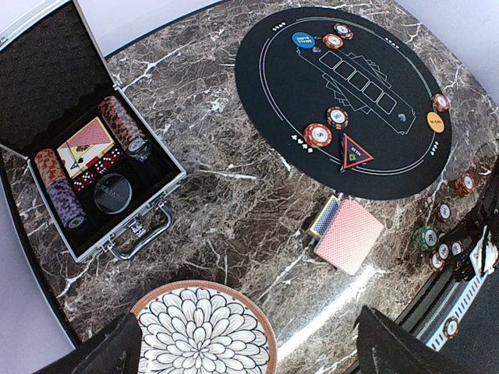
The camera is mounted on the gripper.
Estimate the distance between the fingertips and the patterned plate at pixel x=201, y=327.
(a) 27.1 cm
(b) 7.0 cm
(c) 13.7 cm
(a) 27.1 cm
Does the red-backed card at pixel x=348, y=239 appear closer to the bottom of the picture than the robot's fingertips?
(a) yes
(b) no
(b) no
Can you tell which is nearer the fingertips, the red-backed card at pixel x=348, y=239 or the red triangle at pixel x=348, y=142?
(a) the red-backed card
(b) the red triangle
(a) the red-backed card
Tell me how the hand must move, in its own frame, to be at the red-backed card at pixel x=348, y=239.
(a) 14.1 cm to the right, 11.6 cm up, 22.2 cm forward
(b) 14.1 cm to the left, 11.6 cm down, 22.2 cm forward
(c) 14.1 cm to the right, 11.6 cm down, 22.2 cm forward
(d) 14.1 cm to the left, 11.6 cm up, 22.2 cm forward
(c) 14.1 cm to the right, 11.6 cm down, 22.2 cm forward
